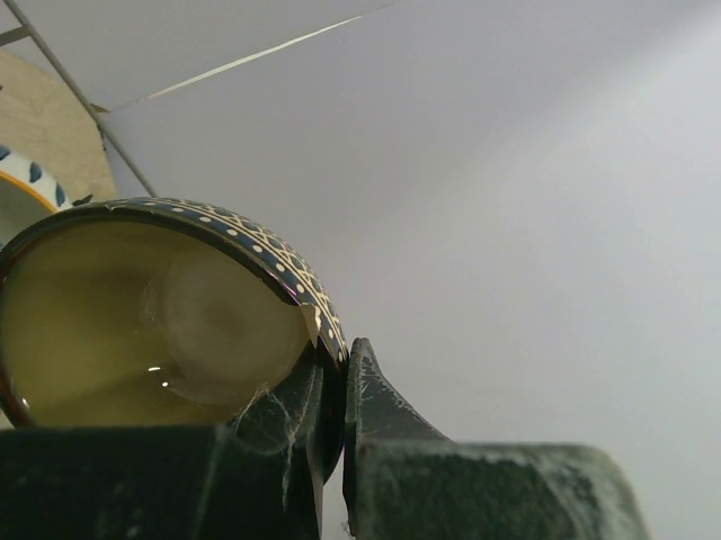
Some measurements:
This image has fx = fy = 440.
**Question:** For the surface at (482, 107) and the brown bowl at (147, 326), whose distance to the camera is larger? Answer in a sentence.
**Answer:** Comparing how far the surface at (482, 107) and the brown bowl at (147, 326) are from the camera, the farther is the surface at (482, 107).

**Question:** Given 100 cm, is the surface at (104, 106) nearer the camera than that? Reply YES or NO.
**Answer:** YES

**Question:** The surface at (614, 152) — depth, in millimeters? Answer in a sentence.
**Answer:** Looking through the camera, the surface at (614, 152) is about 538 mm away.

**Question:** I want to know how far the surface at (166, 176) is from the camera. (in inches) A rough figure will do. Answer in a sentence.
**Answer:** Along the camera's viewing axis, the surface at (166, 176) is 24 in out.

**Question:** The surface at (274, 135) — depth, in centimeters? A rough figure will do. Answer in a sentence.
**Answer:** The distance from the camera to the surface at (274, 135) is 59 cm.

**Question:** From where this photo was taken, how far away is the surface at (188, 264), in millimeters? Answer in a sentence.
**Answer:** The depth of the surface at (188, 264) is 145 mm.

